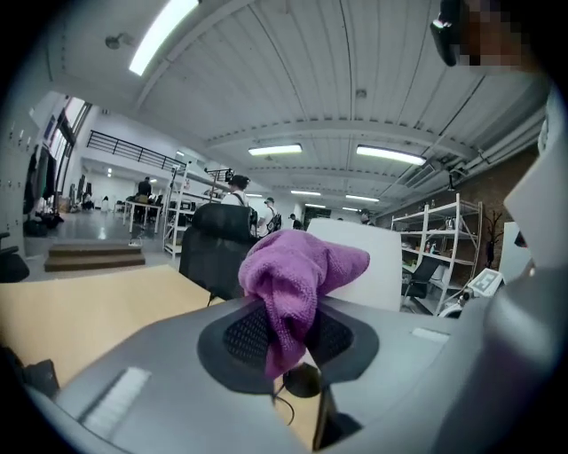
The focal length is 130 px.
What is the depth value of the cloth at (297,279)? Give it in m. Just the number.
0.08
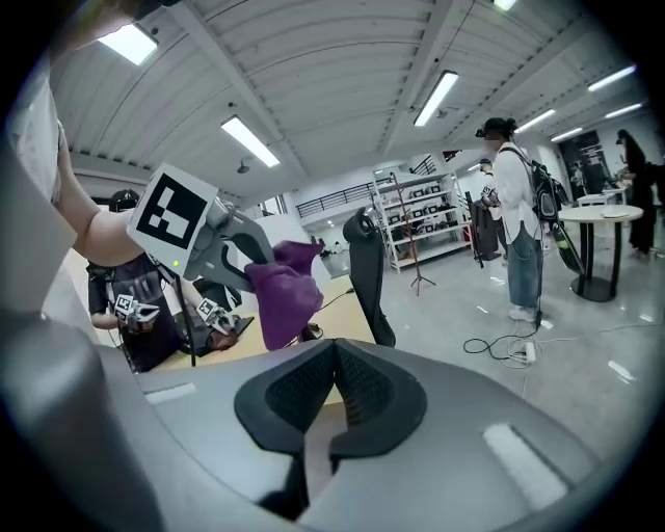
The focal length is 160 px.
What is the depth value of the point at (473,271)? Give it in m. Just the number.
1.99
